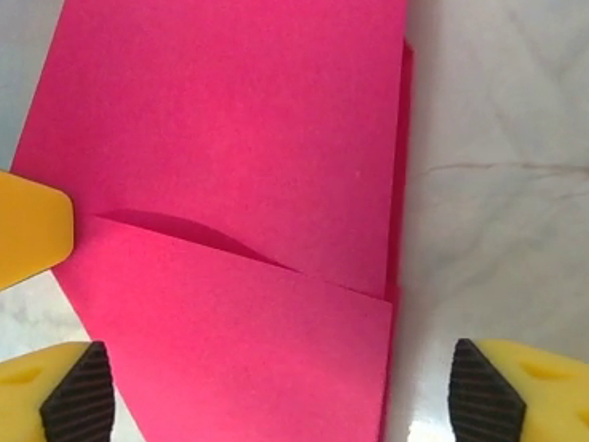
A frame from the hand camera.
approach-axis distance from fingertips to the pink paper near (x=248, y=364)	3 cm
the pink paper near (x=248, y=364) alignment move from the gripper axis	1 cm left; 3 cm down
